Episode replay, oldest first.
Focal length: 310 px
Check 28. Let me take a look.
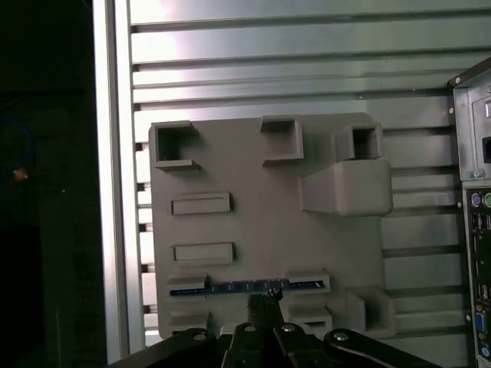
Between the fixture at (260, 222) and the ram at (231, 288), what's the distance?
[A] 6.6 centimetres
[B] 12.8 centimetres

A

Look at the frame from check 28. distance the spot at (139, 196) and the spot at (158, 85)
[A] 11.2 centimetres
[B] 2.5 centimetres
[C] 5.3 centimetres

A

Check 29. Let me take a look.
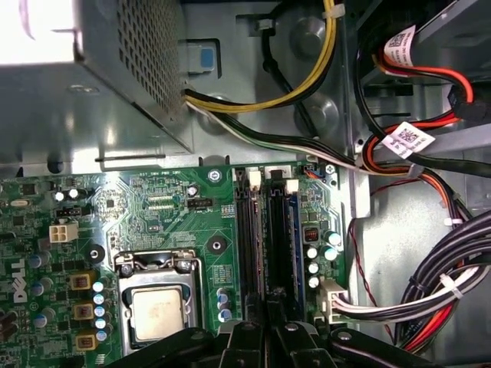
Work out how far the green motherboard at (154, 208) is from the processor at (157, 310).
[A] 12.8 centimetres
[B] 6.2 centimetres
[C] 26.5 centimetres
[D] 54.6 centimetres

B

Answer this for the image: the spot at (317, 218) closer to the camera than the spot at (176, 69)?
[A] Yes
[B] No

B

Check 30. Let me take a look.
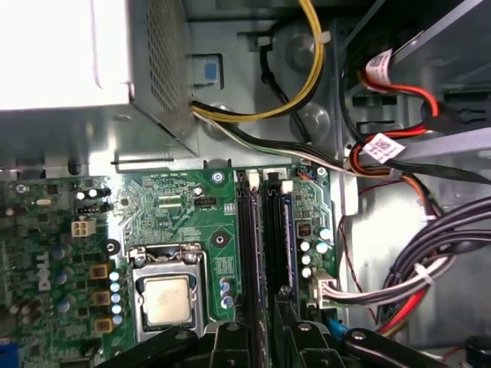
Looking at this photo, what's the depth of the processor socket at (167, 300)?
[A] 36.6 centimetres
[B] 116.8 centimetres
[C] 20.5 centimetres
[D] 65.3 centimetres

C

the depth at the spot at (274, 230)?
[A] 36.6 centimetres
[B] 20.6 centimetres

B

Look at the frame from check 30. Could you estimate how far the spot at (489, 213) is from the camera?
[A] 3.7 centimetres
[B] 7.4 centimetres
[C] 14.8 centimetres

C

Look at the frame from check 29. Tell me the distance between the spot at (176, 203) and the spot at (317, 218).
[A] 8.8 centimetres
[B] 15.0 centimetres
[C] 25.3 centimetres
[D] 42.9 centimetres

A

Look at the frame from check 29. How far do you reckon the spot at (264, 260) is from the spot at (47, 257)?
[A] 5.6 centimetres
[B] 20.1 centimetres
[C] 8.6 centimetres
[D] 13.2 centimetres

D

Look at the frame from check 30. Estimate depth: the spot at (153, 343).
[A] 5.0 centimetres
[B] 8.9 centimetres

B

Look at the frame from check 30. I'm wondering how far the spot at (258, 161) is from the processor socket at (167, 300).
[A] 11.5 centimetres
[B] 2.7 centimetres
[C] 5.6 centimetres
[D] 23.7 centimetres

A

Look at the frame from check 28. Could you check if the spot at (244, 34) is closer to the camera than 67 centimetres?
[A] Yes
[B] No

A

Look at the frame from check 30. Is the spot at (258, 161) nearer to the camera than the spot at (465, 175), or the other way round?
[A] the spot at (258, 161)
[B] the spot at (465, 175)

B

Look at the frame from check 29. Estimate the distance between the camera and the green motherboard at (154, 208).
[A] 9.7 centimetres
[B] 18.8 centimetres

B

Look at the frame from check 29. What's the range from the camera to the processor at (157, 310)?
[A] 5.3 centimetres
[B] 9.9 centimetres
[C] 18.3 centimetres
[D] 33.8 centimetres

C

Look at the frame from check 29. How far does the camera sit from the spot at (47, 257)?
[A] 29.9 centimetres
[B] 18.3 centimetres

B

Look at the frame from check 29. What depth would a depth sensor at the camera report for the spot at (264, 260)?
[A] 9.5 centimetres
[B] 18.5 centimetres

B

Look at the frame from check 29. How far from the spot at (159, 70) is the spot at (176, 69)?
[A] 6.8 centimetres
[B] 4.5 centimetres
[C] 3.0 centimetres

B

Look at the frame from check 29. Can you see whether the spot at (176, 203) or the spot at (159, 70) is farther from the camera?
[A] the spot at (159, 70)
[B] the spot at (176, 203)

B

